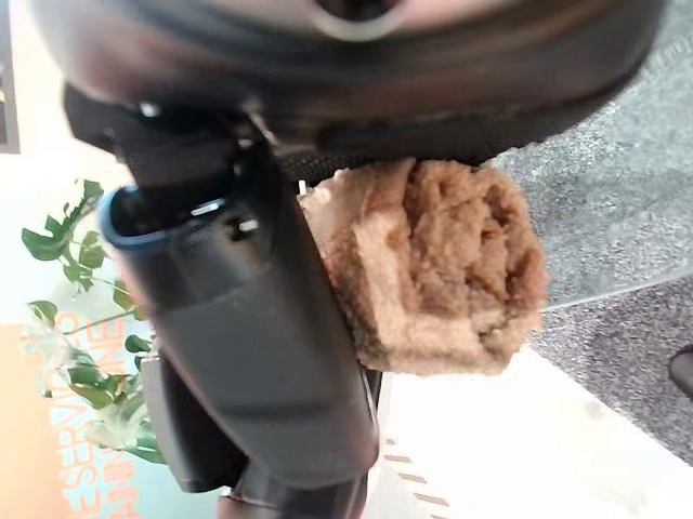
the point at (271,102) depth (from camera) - 4.9 cm.
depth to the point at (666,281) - 41.0 cm.
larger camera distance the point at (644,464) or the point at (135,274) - The point at (644,464).
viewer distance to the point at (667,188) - 39.8 cm.
